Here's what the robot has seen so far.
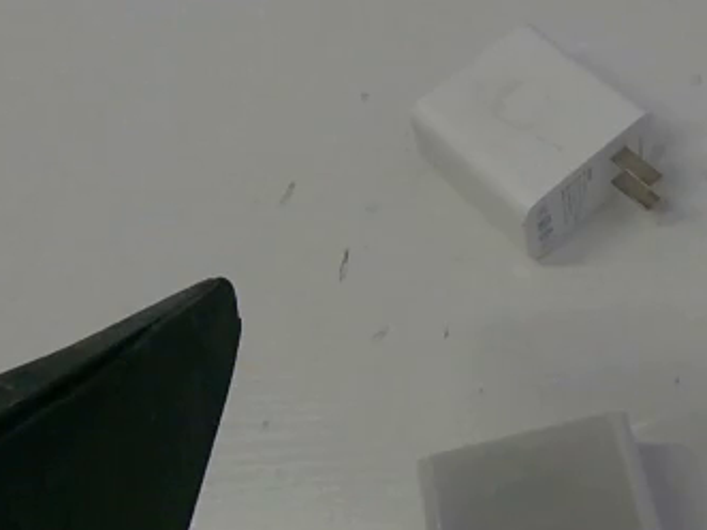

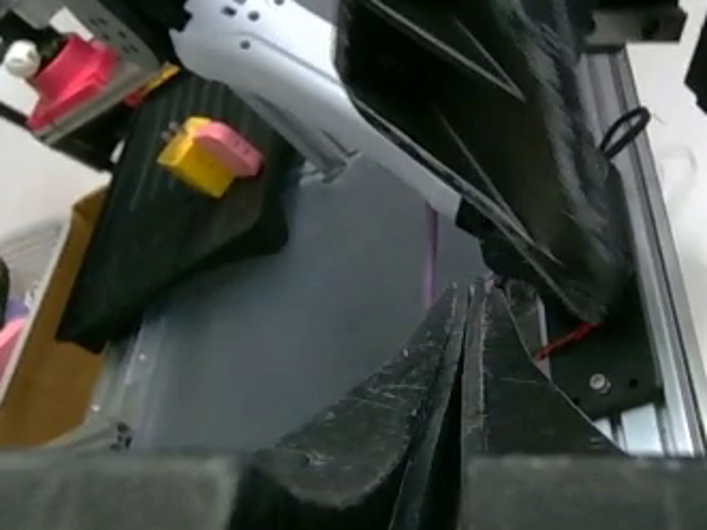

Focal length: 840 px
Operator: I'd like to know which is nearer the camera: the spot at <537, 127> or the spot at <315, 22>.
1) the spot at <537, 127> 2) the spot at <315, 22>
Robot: 1
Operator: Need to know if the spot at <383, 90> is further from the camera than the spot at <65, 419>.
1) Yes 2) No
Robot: 2
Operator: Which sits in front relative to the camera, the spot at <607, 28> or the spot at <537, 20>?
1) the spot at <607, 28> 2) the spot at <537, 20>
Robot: 2
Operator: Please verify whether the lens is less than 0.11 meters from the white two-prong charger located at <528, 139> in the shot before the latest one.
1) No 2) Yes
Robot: 1
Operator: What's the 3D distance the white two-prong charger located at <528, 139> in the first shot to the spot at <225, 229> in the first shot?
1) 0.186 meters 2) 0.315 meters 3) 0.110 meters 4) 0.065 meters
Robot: 3
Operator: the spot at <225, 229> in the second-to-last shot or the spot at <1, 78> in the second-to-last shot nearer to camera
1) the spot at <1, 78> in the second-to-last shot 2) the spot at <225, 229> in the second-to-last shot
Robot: 2
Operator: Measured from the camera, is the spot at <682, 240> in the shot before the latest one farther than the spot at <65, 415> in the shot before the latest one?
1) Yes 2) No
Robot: 1
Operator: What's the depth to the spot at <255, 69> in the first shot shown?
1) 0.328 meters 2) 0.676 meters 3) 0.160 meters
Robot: 1
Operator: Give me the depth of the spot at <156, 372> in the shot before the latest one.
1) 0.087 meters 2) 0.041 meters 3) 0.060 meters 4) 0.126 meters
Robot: 4
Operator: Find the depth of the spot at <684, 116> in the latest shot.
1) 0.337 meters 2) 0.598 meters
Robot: 2
